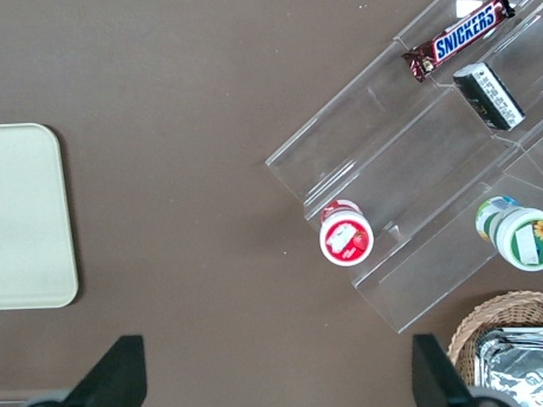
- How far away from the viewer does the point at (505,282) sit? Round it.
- 25 in
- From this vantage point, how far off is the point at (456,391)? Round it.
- 4 in
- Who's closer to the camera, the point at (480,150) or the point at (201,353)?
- the point at (480,150)
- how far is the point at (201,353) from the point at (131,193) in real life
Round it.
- 10 in
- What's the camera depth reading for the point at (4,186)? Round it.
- 26 in
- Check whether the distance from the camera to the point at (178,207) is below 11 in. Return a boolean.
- false
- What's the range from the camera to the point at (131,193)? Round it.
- 26 in
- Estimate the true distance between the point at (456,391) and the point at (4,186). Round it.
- 27 in
